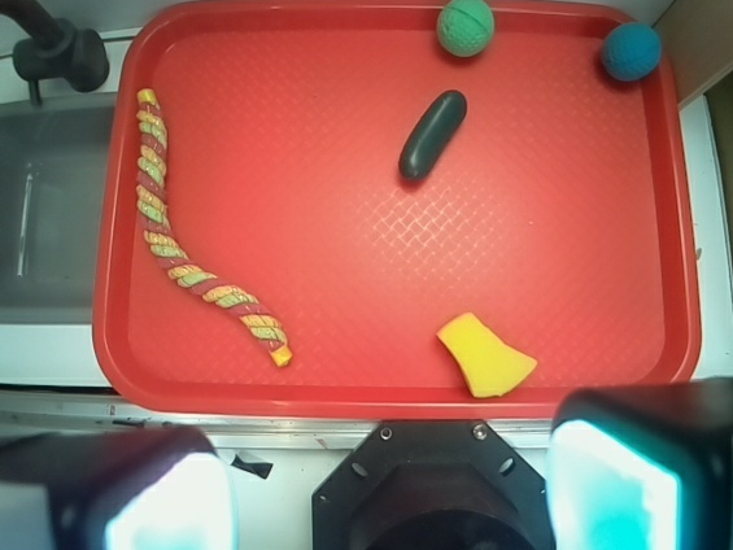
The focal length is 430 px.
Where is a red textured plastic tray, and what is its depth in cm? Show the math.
Location: (391, 339)
Endpoints: (104, 207), (688, 207)
Span in the image = 688 − 104 = 584 px
Actual span ≈ 40.0 cm
Distance = focal length × actual span ÷ span in the image = 430 × 40.0 ÷ 584 = 29.5 cm
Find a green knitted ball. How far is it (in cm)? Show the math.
Location: (466, 25)
Endpoints: (437, 26), (494, 26)
Span in the image = 494 − 437 = 57 px
Actual span ≈ 3.9 cm
Distance = focal length × actual span ÷ span in the image = 430 × 3.9 ÷ 57 = 29.4 cm
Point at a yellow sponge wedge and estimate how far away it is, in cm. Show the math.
Location: (483, 356)
Endpoints: (466, 312), (511, 390)
Span in the image = √((511 − 466)² + (390 − 312)²) = 90 px
Actual span ≈ 5.4 cm
Distance = focal length × actual span ÷ span in the image = 430 × 5.4 ÷ 90 = 25.8 cm
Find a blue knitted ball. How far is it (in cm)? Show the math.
Location: (632, 51)
Endpoints: (632, 22), (632, 81)
Span in the image = 81 − 22 = 59 px
Actual span ≈ 3.9 cm
Distance = focal length × actual span ÷ span in the image = 430 × 3.9 ÷ 59 = 28.4 cm
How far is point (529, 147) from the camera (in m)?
0.300
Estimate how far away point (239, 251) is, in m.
0.290
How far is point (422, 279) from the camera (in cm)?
29.0
